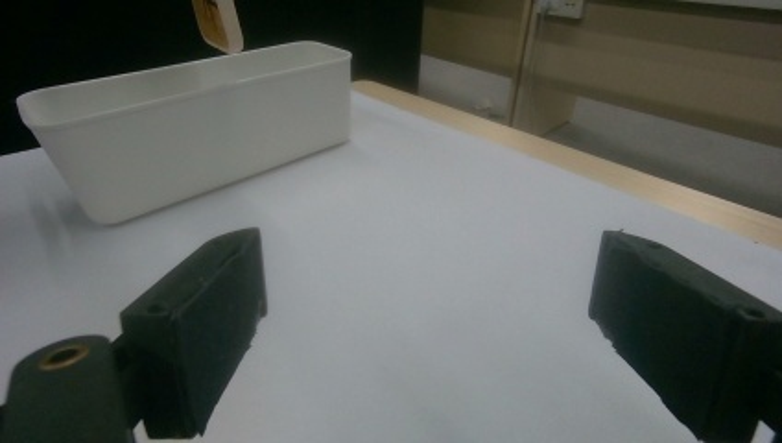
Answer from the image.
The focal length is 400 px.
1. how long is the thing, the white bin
25.7 centimeters
